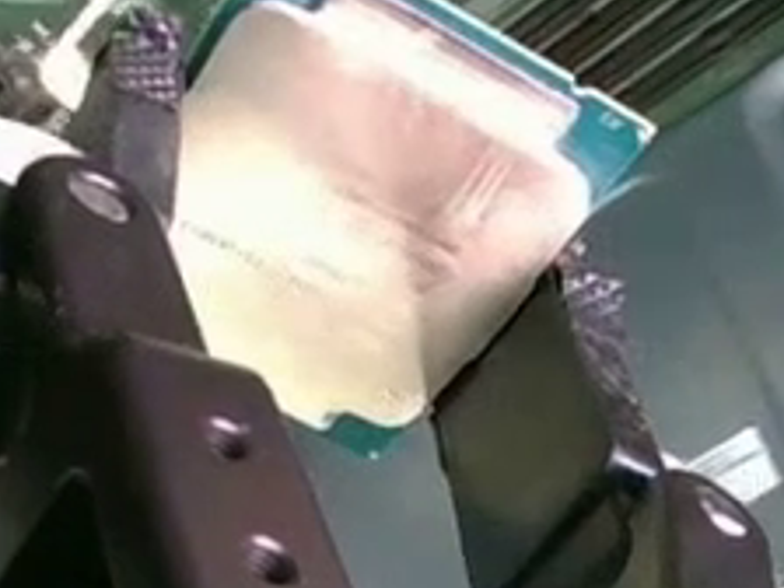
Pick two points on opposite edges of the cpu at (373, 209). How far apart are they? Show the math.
True size: about 4.2 cm
Opposite edges: (183, 99), (519, 295)
Size in pixels = sqrt((519 - 183)^2 + (295 - 99)^2) = 389 px
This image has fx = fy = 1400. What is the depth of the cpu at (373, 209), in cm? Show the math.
Distance = focal length * true size / size in pixels = 1400 * 4.2 / 389 = 15.1 cm
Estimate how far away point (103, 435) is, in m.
0.085
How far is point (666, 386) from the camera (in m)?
0.277
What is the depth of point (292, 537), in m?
0.081
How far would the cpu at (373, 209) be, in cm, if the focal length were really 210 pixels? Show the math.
Distance = focal length * true size / size in pixels = 210 * 4.2 / 389 = 2.3 cm
